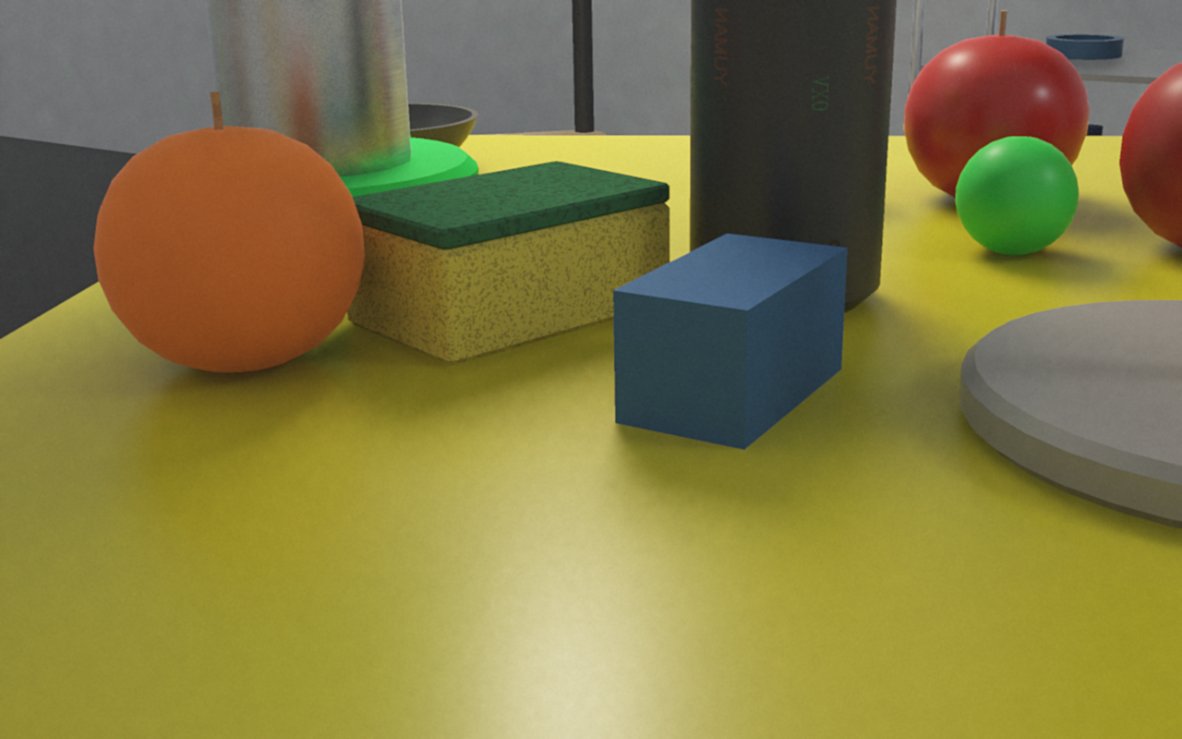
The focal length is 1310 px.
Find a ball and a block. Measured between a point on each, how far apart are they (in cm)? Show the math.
Ball: pixel (1017, 195), depth ≈ 45.7 cm
Block: pixel (728, 337), depth ≈ 30.9 cm
Difference in the image plane ≈ 12.8 cm
Depth difference = 45.7 − 30.9 = 14.8 cm
Straight-line distance = √(difference in the image plane² + depth difference²) = √(12.8² + 14.8²) = 19.6 cm
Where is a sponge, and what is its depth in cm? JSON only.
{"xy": [505, 256], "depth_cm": 37.9}
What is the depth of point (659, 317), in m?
0.318
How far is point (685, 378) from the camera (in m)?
0.319
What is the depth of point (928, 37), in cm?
278.8
